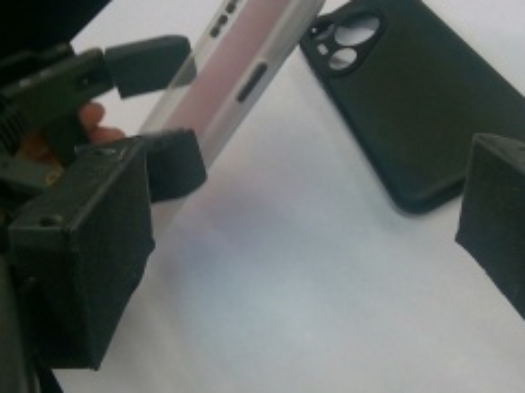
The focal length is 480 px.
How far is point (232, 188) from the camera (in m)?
0.288
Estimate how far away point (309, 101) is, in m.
0.299
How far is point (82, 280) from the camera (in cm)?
7.1
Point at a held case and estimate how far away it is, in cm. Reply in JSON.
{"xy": [248, 46], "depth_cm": 16.7}
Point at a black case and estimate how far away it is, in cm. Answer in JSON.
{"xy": [421, 88], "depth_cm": 25.3}
